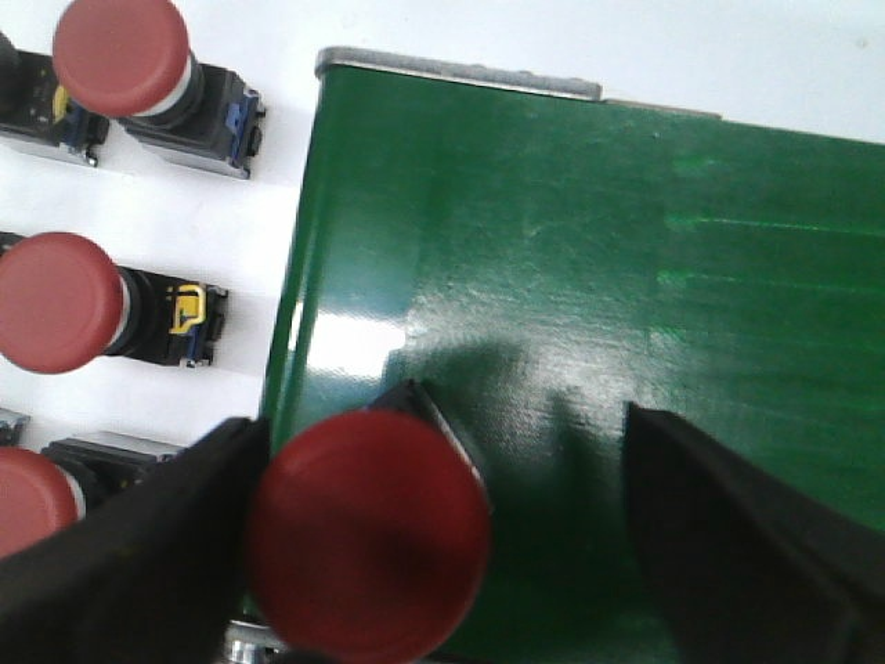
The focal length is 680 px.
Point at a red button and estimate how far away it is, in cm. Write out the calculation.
Pixel: (369, 531)
Edge pixels: (249, 537), (490, 537)
Apparent size = 490 - 249 = 241 px
Real size ≈ 3.7 cm
Depth = focal length × real size / apparent size = 680 × 3.7 / 241 = 10.4 cm
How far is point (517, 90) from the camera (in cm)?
18.6
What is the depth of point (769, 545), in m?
0.081
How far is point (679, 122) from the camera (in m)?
0.184
